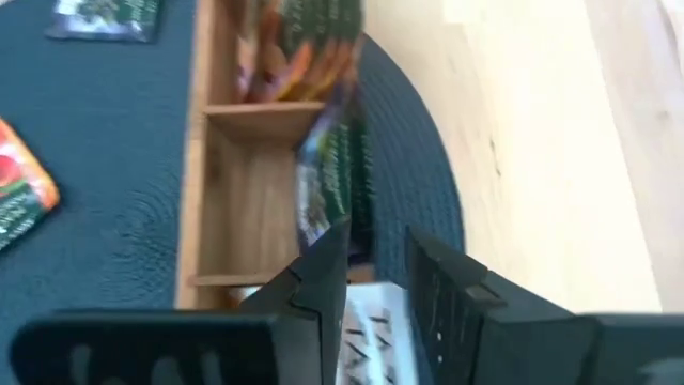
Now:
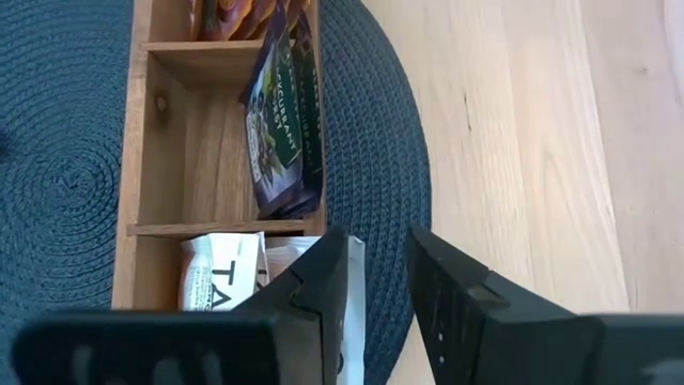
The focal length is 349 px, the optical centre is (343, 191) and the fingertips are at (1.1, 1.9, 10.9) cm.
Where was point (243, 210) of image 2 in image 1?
[286, 257]
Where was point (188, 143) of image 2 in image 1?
[234, 193]
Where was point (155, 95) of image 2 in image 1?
[209, 153]
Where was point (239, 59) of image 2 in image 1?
[289, 118]
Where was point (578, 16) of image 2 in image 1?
[597, 66]
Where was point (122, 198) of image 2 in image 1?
[182, 251]
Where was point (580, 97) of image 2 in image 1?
[604, 140]
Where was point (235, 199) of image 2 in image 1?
[279, 246]
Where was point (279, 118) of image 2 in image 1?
[331, 182]
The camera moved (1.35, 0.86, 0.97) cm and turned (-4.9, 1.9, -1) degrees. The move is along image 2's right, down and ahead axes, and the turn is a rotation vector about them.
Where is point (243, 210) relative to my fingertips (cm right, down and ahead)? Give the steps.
Match in image 1: (286, 257)
Lens distortion: small
Corrected for the turn = (286, 257) rotated by (4.9, -1.9, 1) degrees = (274, 226)
Parallax in x = 274 - 243 = 31 px
Pixels from centre = 274 - 343 = -69 px
Depth = (focal length * move right - pixels from centre * move ahead) / parallax = (349 * 1.35 - (-69) * 0.97) / 31 = (471.15 - (-66.93)) / 31 = 538.08 / 31 = 17.4 cm
Right of the camera = (x - centre x) * depth / focal length = (243 - 343) * 17.4 / 349 = -5.0 cm
Down from the camera = (y - centre y) * depth / focal length = (210 - 191) * 17.4 / 349 = 0.9 cm
Offset = (right, down, depth) - fingertips = (-5.0, 0.9, 17.4) - (1.1, 1.9, 10.9) = (-6.1, -1.0, 6.5) cm
Between the fingers? no
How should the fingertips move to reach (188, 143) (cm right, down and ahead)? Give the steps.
Match in image 1: (234, 193)
Lens distortion: small
Corrected for the turn = (234, 193) rotated by (4.9, -1.9, 1) degrees = (221, 161)
Parallax in x = 221 - 188 = 33 px
Pixels from centre = 221 - 343 = -122 px
Depth = (focal length * move right - pixels from centre * move ahead) / parallax = (349 * 1.35 - (-122) * 0.97) / 33 = (471.15 - (-118.34)) / 33 = 589.49 / 33 = 17.9 cm
Right of the camera = (x - centre x) * depth / focal length = (188 - 343) * 17.9 / 349 = -7.9 cm
Down from the camera = (y - centre y) * depth / focal length = (143 - 191) * 17.9 / 349 = -2.5 cm
Offset = (right, down, depth) - fingertips = (-7.9, -2.5, 17.9) - (1.1, 1.9, 10.9) = (-9.0, -4.4, 7.0) cm
Between the fingers? no
